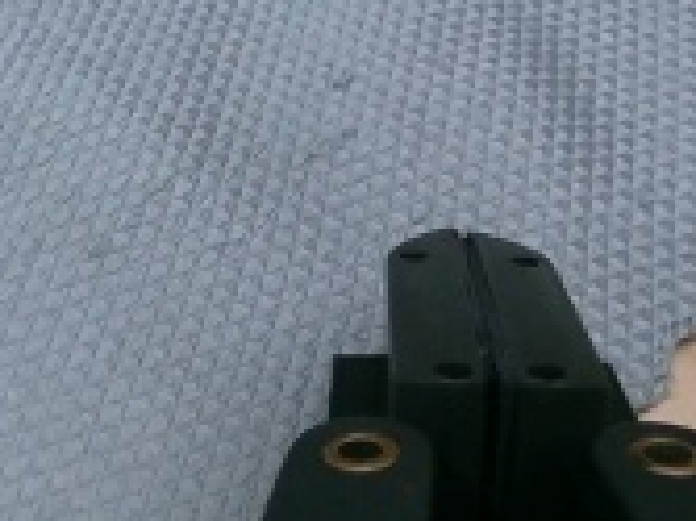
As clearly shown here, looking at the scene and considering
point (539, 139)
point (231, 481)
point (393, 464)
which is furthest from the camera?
point (539, 139)

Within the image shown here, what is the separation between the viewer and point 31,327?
4.53 inches

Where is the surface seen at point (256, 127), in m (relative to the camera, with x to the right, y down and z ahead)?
(-0.012, -0.018, 0.127)

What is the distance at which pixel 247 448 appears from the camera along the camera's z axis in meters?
0.096

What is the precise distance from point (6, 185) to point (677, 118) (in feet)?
0.319

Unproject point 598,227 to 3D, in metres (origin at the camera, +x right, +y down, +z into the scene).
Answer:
(0.029, -0.004, 0.105)

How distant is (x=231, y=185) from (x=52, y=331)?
29mm

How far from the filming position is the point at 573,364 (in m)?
0.079

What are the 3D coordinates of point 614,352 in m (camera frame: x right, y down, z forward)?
(0.028, 0.010, 0.095)

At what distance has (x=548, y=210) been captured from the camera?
108 millimetres

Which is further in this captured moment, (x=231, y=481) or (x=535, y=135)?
(x=535, y=135)

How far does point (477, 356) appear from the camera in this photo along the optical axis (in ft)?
0.268

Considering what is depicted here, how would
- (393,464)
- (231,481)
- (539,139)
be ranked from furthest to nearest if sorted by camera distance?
1. (539,139)
2. (231,481)
3. (393,464)

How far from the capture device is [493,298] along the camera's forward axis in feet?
0.296

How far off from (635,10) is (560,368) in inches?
3.41

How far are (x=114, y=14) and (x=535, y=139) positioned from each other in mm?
76

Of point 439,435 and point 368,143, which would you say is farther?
point 368,143

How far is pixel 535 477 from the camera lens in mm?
77

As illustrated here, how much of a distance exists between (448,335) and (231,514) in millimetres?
29

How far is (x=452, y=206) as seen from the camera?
0.368 ft

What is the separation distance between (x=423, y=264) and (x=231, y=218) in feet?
0.099

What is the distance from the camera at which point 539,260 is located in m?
0.098

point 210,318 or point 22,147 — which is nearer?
point 210,318
